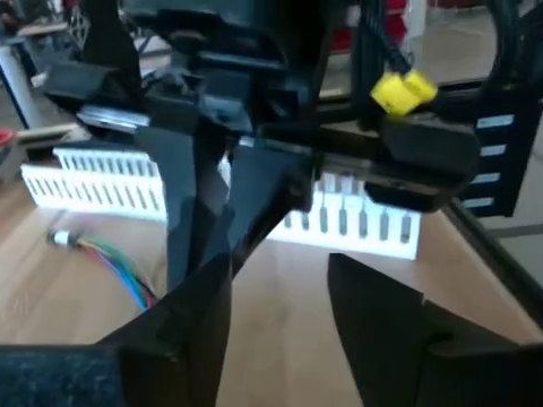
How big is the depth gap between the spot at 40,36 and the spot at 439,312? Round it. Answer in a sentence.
From the camera, the spot at 40,36 is more distant than the spot at 439,312 by 265 cm.

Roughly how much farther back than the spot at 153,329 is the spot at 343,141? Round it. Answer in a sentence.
Relative to the camera, the spot at 343,141 is deeper than the spot at 153,329 by 8 cm.

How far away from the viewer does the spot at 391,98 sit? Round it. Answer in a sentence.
From the lens, the spot at 391,98 is about 13 cm away.

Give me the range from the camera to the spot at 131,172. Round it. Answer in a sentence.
From the viewpoint of this photo, the spot at 131,172 is 38 cm away.

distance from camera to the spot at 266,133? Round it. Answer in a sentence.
The camera's distance to the spot at 266,133 comes out to 14 cm.

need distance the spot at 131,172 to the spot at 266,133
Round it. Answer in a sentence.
The distance separating the spot at 131,172 and the spot at 266,133 is roughly 28 cm.

